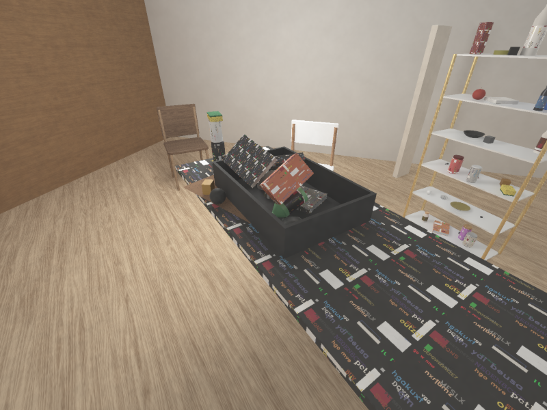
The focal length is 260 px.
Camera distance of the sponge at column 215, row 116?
135.8cm
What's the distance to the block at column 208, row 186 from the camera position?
116.1cm
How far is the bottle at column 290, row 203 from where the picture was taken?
95.7cm
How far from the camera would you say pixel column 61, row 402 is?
123.7cm
